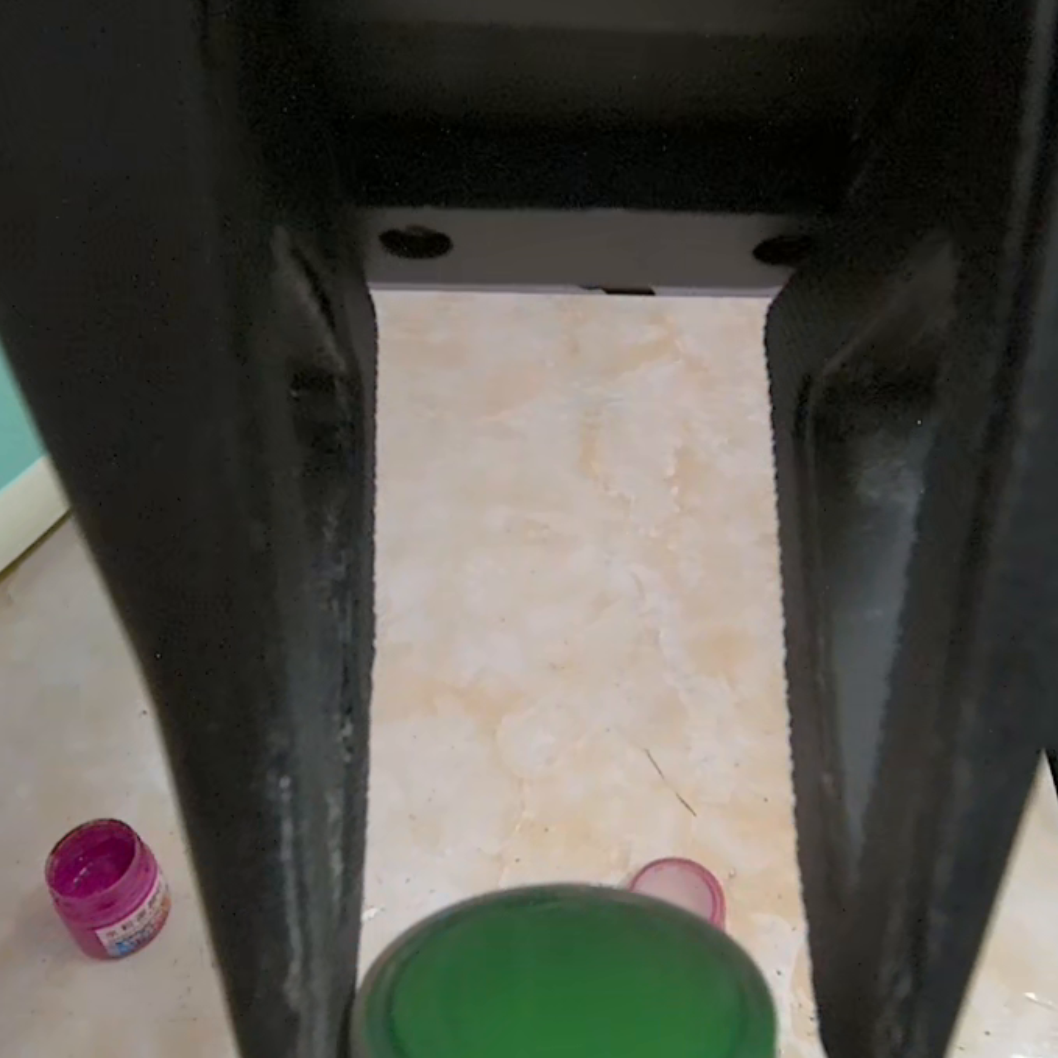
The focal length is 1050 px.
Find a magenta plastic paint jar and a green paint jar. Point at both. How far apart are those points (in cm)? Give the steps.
Magenta plastic paint jar: pixel (105, 873), depth ≈ 35.2 cm
Green paint jar: pixel (561, 1055), depth ≈ 7.5 cm
Gap across the image ≈ 15.9 cm
Depth gap = 35.2 - 7.5 = 27.7 cm
Total distance = √(gap across the image² + depth gap²) = √(15.9² + 27.7²) = 31.9 cm
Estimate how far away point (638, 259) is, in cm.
11.1
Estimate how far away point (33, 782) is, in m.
0.41
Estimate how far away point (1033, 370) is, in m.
0.06
